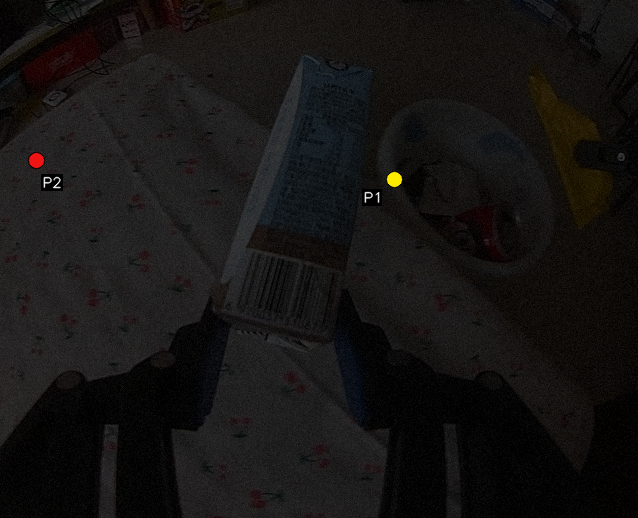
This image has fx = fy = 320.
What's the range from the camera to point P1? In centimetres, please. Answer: about 23.9 cm
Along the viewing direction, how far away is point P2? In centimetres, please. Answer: about 18.5 cm
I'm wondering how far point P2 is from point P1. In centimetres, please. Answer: about 30.7 cm
